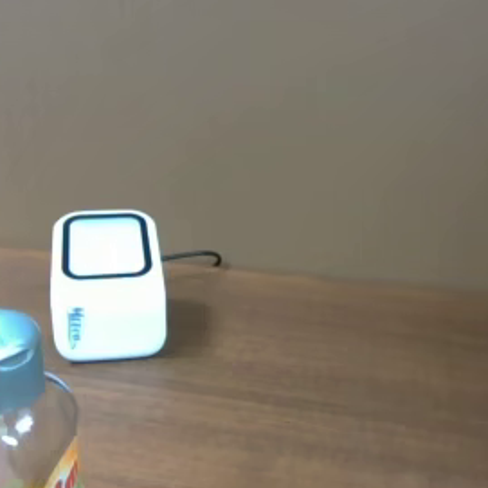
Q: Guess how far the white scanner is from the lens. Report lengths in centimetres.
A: 45.3 centimetres
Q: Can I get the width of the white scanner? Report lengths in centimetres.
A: 8.8 centimetres
